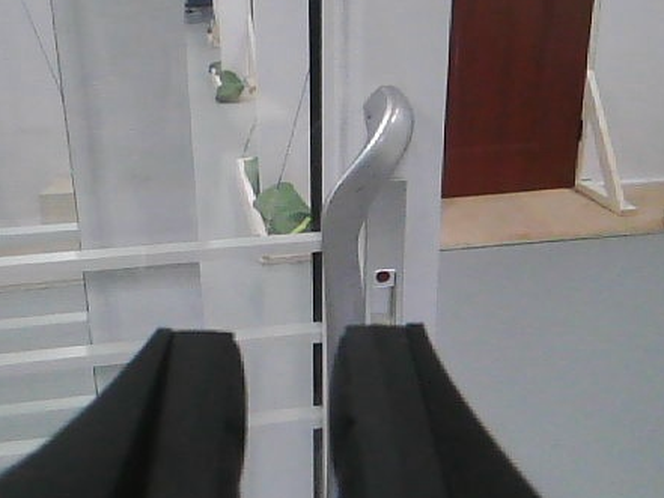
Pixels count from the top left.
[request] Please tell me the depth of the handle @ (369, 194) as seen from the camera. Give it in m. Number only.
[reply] 0.507
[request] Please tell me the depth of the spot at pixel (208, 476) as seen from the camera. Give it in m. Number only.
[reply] 0.086
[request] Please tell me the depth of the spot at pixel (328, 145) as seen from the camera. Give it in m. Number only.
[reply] 0.532
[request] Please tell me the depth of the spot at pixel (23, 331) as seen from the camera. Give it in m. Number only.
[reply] 0.535
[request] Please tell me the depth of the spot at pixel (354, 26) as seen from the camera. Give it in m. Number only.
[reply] 0.480
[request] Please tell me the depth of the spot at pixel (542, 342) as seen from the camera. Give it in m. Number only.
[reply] 2.156
